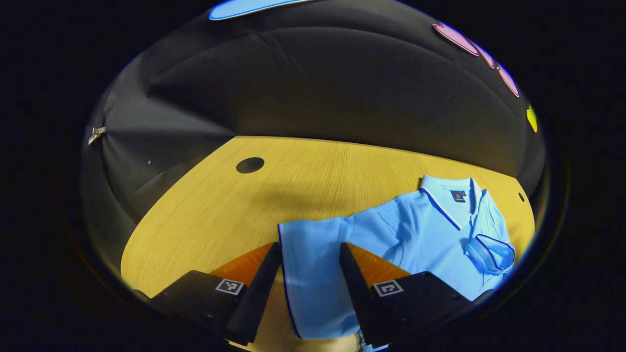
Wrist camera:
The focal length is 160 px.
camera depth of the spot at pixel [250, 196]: 19 cm
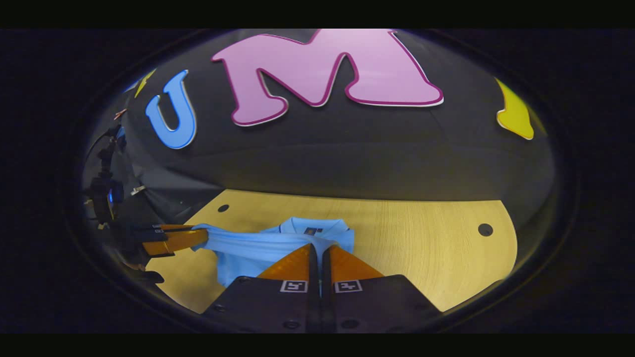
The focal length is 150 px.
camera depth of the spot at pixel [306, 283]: 7 cm
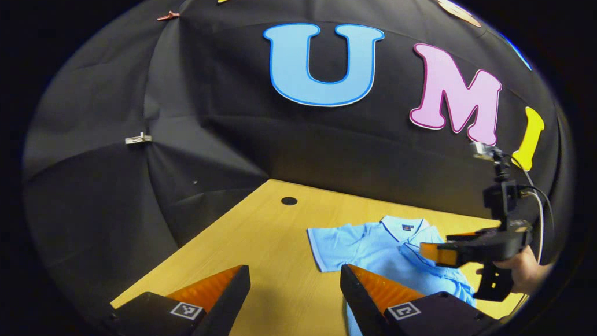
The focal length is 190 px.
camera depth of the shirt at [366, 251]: 36 cm
